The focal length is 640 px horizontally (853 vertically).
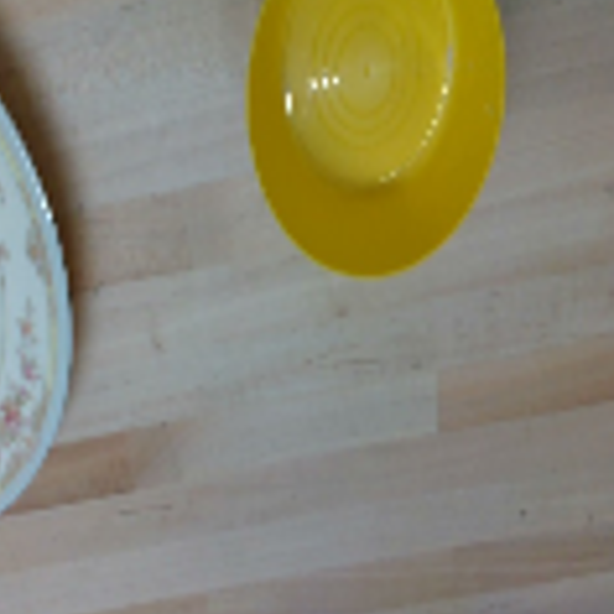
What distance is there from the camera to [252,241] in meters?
0.352

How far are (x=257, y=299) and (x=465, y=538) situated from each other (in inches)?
7.38

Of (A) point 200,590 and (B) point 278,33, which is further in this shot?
(A) point 200,590

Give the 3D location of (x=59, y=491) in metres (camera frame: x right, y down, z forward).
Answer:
(-0.157, 0.088, 0.410)

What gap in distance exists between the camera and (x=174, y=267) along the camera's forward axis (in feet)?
1.171

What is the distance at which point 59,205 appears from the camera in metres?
0.344

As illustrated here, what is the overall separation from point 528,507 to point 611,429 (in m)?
0.063

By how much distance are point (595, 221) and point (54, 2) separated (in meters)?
0.289

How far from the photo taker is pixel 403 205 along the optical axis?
328 mm

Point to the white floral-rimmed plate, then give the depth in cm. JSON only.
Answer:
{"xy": [13, 299], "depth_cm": 35.9}

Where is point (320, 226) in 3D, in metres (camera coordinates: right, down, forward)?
(0.007, -0.030, 0.322)

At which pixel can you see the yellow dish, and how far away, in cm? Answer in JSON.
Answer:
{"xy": [377, 111], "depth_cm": 32.7}

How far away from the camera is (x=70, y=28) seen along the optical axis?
12.24 inches

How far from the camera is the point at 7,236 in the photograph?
1.129 ft

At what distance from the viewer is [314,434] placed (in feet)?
1.305

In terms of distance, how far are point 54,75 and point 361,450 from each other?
23.6 centimetres

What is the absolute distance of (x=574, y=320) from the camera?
1.223 feet

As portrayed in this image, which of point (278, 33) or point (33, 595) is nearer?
point (278, 33)
